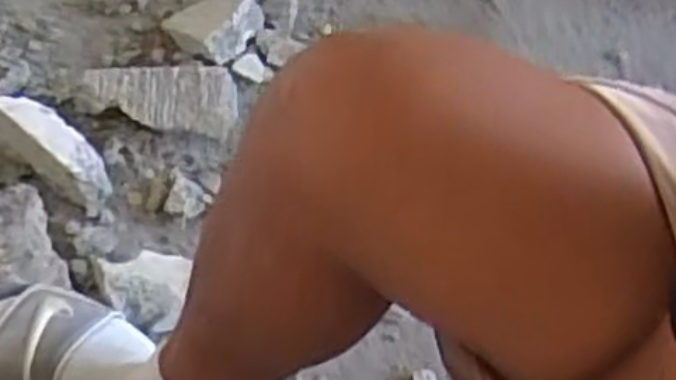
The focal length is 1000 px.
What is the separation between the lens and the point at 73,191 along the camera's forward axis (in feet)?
2.885

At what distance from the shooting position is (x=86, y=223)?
0.879 m

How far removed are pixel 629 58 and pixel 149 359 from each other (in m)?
0.535

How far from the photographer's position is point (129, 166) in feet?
2.966

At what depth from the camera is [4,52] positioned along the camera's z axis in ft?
3.136

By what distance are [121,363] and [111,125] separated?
260 millimetres

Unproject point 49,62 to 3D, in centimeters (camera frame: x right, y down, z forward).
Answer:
(-27.1, -12.0, 94.7)

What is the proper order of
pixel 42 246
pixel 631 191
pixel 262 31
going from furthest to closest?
pixel 262 31, pixel 42 246, pixel 631 191

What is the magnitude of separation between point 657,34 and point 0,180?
63.3cm

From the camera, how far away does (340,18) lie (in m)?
1.001

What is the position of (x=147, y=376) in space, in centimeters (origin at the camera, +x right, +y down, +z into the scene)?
(-13.4, 13.2, 71.6)

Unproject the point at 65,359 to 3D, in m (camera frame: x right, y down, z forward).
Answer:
(-0.200, 0.124, 0.744)

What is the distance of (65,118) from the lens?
0.911m

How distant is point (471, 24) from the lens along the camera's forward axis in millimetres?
1013

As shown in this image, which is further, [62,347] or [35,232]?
[35,232]

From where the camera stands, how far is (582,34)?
994 mm

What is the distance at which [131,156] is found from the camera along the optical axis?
2.976ft

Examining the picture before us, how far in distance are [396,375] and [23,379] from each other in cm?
28.7

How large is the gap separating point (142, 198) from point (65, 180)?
0.221 ft

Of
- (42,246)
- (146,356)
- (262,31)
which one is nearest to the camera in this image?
(146,356)

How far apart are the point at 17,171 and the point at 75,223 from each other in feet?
0.240

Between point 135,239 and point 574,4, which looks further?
point 574,4

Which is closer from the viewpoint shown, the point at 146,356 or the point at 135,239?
the point at 146,356
